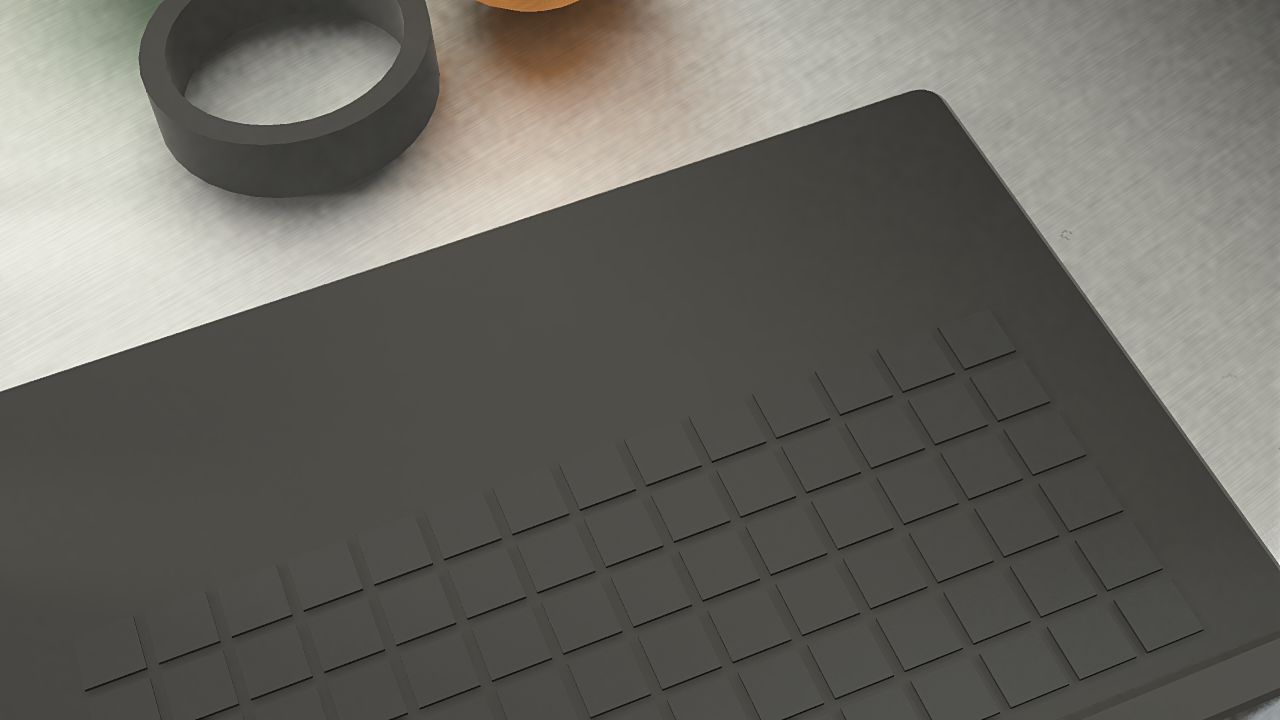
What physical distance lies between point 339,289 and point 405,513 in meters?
0.08

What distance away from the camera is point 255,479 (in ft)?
1.64

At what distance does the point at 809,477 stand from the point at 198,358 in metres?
0.18

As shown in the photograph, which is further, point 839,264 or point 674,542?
point 839,264

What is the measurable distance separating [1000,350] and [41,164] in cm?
30.7

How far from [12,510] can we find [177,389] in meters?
0.06

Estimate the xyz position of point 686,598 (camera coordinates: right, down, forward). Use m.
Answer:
(0.012, 0.061, 0.470)

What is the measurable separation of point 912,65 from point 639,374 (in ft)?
0.52

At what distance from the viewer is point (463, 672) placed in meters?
0.46

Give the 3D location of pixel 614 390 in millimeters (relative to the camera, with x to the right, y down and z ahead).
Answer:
(-7, 8, 511)

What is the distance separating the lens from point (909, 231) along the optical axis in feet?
1.77

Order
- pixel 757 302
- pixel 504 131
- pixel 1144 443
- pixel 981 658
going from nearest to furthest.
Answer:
pixel 981 658
pixel 1144 443
pixel 757 302
pixel 504 131

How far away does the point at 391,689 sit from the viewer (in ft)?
1.50

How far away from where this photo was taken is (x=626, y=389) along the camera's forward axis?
511mm

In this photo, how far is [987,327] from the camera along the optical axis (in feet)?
1.70

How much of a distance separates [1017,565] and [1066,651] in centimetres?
2.6

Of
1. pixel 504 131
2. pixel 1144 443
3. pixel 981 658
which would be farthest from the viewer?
pixel 504 131

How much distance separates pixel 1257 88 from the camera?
0.59 meters

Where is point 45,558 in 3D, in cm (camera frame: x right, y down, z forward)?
(-15.7, 5.2, 48.6)

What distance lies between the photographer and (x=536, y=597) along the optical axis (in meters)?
0.47

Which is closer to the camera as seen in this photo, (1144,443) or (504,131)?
(1144,443)

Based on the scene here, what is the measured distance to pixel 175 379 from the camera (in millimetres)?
520
